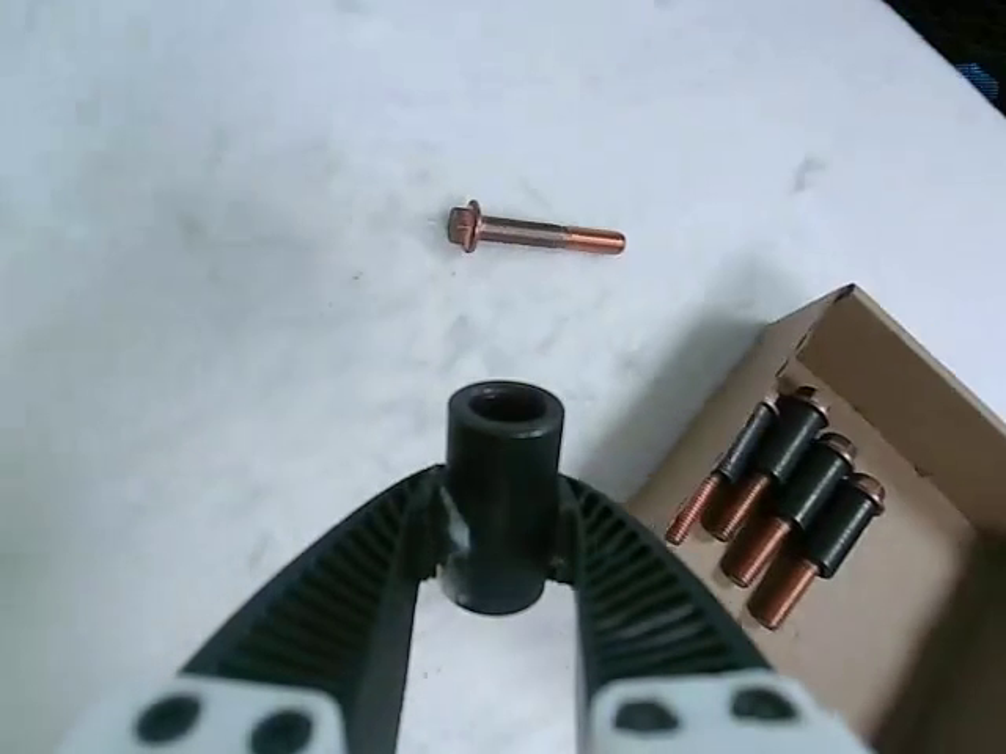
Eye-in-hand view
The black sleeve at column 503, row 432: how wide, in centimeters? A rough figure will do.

About 2 centimeters.

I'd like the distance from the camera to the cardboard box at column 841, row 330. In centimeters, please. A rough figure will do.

About 28 centimeters.

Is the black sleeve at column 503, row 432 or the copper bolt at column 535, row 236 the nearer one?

The black sleeve.

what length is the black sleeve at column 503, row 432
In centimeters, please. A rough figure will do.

About 4 centimeters.

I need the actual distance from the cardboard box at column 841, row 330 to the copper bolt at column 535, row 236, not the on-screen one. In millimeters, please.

About 125 millimeters.

